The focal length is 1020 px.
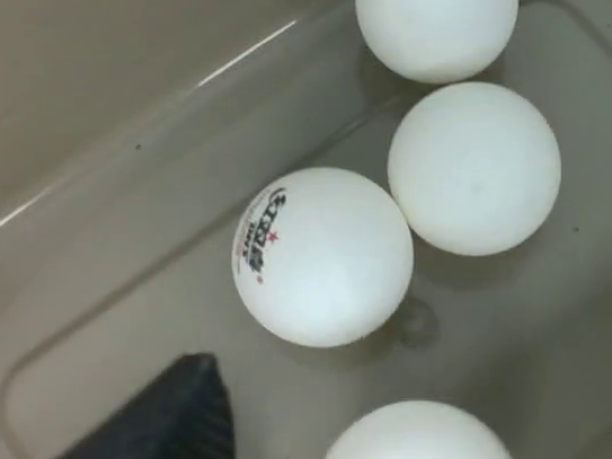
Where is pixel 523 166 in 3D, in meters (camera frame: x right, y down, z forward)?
(0.048, -0.014, 0.222)

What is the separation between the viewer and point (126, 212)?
26.4 centimetres

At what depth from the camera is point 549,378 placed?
240 mm

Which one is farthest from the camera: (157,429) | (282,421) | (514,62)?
(514,62)

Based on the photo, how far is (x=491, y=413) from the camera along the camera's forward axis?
23.9 cm

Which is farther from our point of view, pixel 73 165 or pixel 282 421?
pixel 73 165

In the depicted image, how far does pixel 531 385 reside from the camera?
0.787ft

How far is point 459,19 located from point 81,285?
11.2 cm

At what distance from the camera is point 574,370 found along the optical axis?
0.240 m

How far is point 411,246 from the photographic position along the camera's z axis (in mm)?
229

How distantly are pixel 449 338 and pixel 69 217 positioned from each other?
0.099 meters

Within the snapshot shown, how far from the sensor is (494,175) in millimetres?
220

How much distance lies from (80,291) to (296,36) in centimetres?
8.5

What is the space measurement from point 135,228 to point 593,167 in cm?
11.6

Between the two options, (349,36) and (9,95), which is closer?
(9,95)

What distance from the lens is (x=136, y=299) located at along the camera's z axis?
0.843ft

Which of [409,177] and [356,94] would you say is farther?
[356,94]

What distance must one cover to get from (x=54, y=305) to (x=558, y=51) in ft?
0.468

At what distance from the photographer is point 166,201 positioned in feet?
0.864

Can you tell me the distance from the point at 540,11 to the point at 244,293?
11.5 centimetres

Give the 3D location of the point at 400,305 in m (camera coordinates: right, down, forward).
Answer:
(0.023, 0.019, 0.249)

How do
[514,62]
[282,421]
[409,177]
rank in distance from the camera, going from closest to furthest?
[409,177], [282,421], [514,62]

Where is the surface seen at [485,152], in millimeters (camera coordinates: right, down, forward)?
(39, -17, 220)
